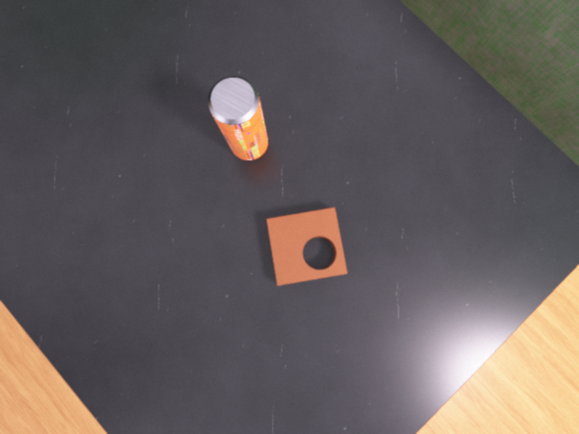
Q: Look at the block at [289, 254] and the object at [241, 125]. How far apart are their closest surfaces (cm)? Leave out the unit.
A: 9
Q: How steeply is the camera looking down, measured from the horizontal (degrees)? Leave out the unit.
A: 83
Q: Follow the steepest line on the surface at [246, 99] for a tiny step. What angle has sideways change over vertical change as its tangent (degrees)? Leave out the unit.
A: 90
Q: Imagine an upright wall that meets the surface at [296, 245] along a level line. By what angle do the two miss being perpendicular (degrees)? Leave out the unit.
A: 0
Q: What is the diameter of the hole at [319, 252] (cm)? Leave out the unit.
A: 4
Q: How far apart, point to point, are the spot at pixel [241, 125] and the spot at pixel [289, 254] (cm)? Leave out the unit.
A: 17
